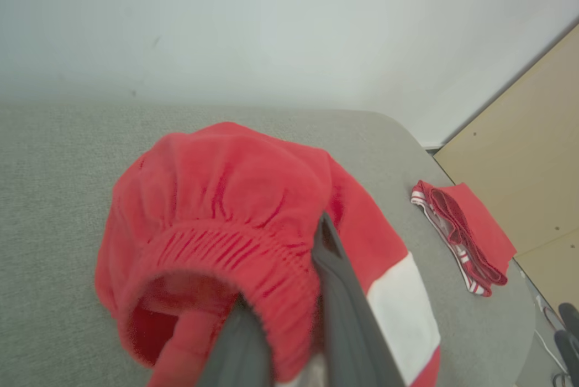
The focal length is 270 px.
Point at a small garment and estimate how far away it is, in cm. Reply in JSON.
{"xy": [474, 237], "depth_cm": 35.8}
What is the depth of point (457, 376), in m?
0.261
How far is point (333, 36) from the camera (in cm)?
52.9
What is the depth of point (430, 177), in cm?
45.2
